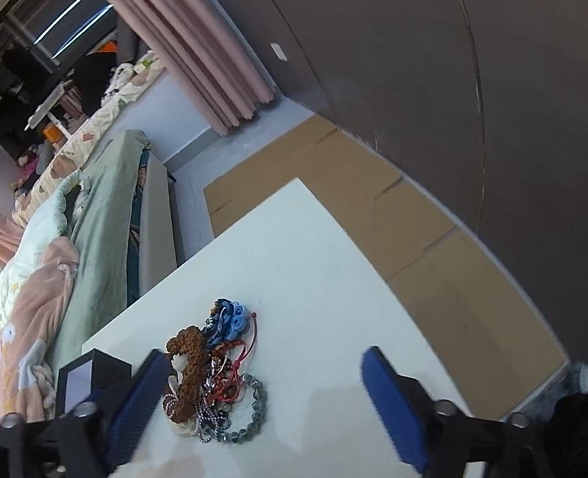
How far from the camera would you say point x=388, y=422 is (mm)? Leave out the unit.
79

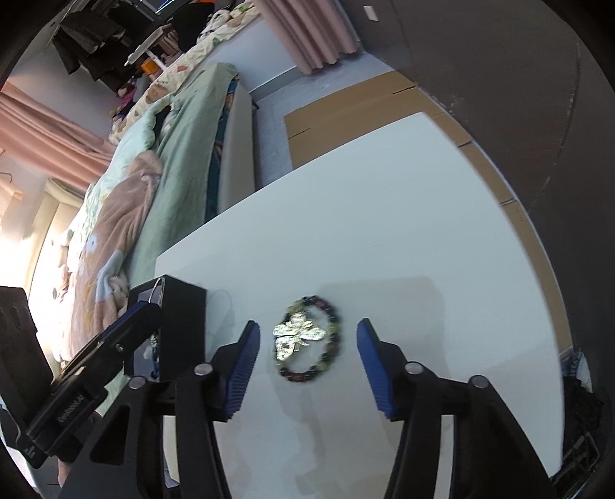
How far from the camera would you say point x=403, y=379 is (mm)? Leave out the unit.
73

